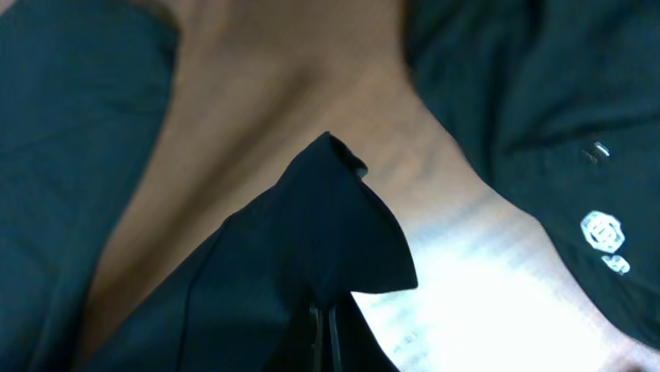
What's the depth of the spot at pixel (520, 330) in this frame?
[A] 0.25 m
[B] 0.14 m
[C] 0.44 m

A

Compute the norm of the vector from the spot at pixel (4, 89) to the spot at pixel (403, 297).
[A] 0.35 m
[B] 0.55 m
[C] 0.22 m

A

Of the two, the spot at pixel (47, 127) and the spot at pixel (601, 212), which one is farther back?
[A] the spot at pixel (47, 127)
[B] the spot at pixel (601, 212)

A

